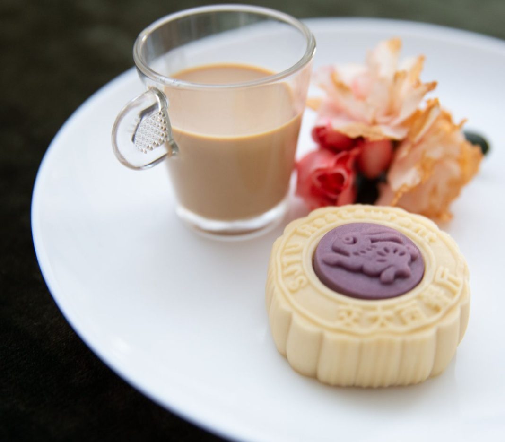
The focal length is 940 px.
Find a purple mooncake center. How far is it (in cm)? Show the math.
Pixel: (368, 261)
Edges: (314, 255), (423, 268)
Span in pixels = sqrt((423 - 314)^2 + (268 - 255)^2) = 110 px
Real span ≈ 3.3 cm
Distance = focal length * real span / span in pixels = 940 * 3.3 / 110 = 28.2 cm
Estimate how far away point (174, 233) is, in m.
0.34
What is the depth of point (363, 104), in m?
0.33
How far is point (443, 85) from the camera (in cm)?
40.7
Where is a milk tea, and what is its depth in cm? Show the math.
Pixel: (231, 142)
Edges: (228, 64), (232, 220)
Span in pixels = sqrt((232 - 228)^2 + (220 - 64)^2) = 156 px
Real span ≈ 5.3 cm
Distance = focal length * real span / span in pixels = 940 * 5.3 / 156 = 31.9 cm
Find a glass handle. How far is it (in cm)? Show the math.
Pixel: (143, 132)
Edges: (136, 169), (152, 87)
Span in pixels = sqrt((152 - 136)^2 + (169 - 87)^2) = 84 px
Real span ≈ 2.8 cm
Distance = focal length * real span / span in pixels = 940 * 2.8 / 84 = 31.3 cm
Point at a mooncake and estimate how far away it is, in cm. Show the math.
Pixel: (367, 295)
Edges: (267, 281), (467, 310)
Span in pixels = sqrt((467 - 267)^2 + (310 - 281)^2) = 202 px
Real span ≈ 6.1 cm
Distance = focal length * real span / span in pixels = 940 * 6.1 / 202 = 28.4 cm
